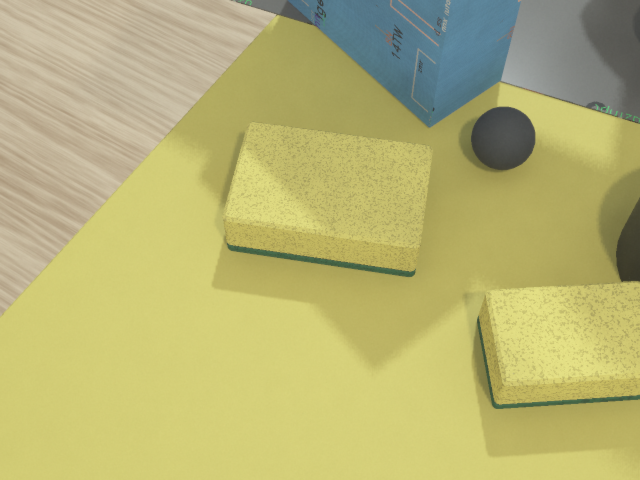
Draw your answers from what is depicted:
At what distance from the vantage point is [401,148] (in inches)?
21.12

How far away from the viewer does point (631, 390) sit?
477 millimetres

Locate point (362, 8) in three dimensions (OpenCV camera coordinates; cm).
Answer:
(2.7, -14.8, 57.3)

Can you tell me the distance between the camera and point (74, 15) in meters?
1.578

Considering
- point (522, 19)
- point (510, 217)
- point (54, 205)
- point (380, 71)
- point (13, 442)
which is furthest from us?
point (54, 205)

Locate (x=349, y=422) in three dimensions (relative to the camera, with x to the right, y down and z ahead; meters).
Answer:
(0.016, 0.099, 0.483)

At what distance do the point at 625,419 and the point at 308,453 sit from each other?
0.567ft

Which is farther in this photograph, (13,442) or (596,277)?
(596,277)

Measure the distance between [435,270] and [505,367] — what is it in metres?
0.090

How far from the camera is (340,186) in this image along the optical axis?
1.711ft

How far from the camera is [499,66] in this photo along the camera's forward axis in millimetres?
593

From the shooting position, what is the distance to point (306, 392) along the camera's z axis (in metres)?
0.492

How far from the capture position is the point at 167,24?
156.7cm

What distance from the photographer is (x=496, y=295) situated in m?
0.485

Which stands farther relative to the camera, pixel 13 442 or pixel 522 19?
pixel 522 19

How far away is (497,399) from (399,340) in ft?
0.214

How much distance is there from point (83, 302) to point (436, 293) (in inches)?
8.14
